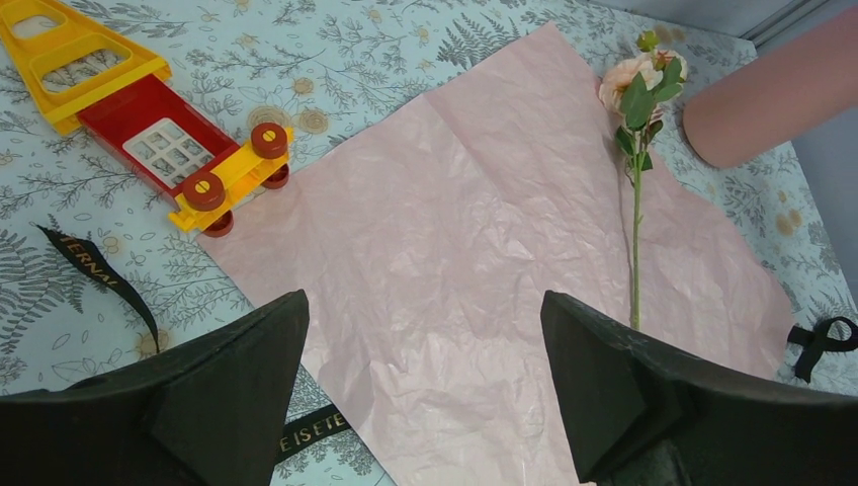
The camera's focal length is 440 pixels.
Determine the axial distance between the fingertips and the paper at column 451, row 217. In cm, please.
22.7 cm
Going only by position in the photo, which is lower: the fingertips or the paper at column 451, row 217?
the fingertips
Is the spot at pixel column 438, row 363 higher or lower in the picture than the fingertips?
lower
